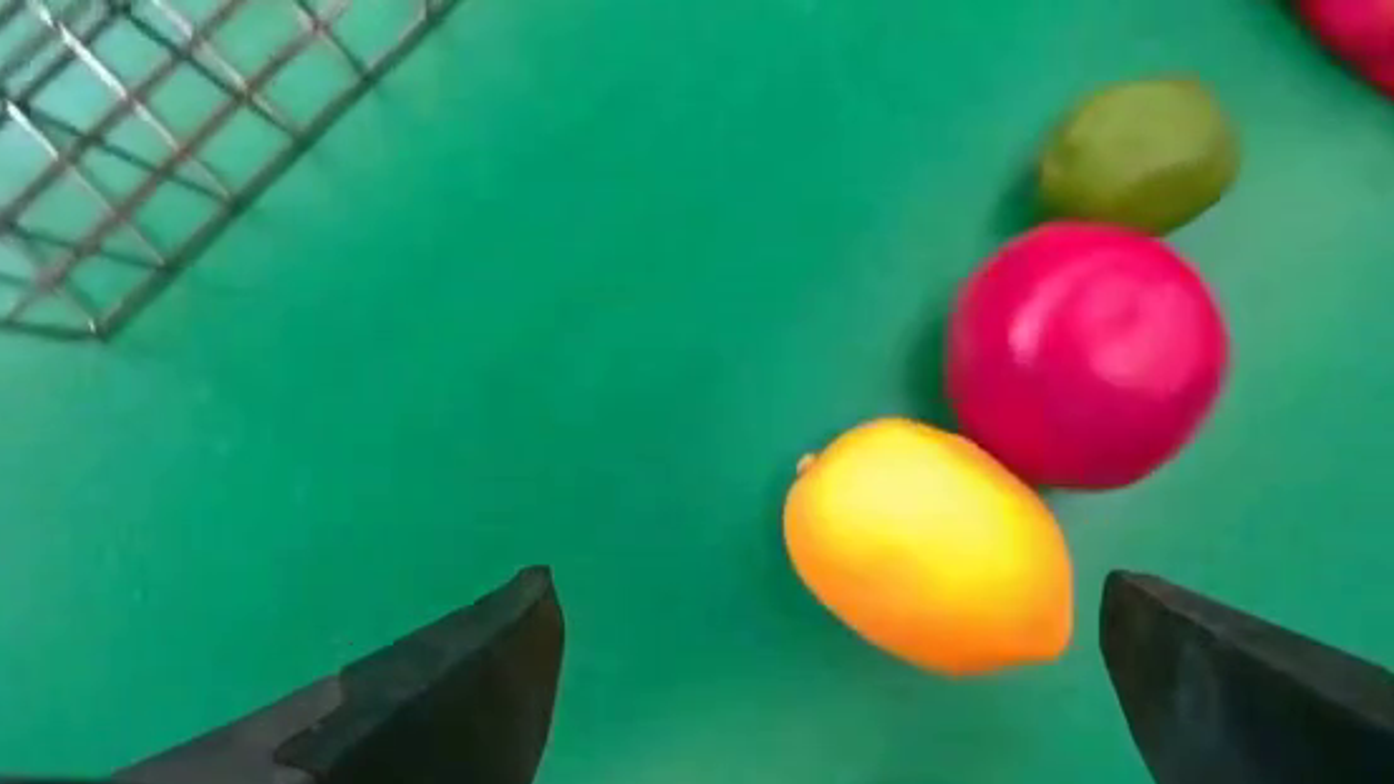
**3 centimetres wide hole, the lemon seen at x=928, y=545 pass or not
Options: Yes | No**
No

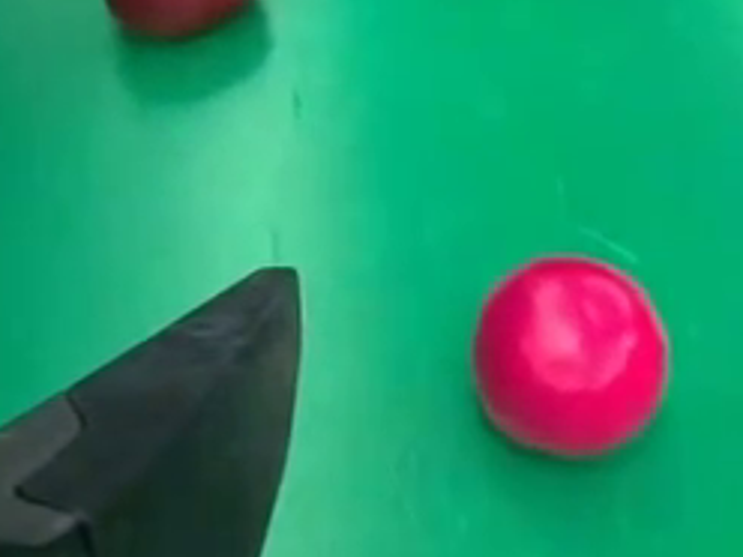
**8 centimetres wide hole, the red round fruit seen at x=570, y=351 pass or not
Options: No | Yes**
Yes

